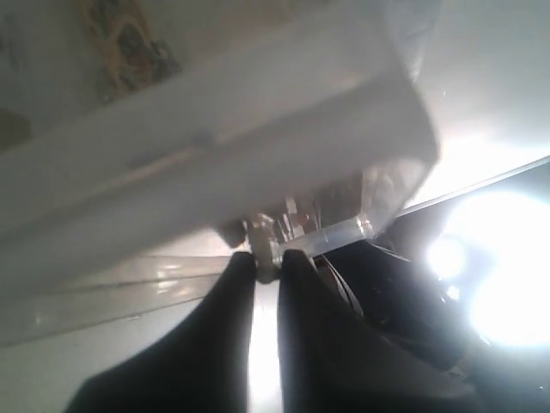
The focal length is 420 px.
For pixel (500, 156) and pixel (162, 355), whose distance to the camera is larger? pixel (500, 156)
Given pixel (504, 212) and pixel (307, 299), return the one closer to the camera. pixel (307, 299)
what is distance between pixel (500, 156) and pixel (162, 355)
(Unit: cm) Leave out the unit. 192.2
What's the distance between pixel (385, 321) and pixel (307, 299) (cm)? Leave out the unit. 25.1
